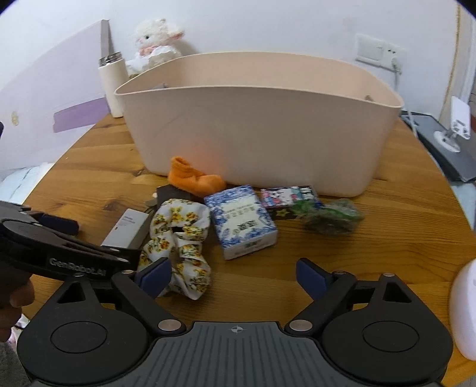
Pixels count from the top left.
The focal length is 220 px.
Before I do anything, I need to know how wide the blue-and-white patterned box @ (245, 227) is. 4.6 centimetres, roughly.
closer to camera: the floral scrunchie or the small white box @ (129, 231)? The closer one is the floral scrunchie.
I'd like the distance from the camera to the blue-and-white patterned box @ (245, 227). 18.2 centimetres.
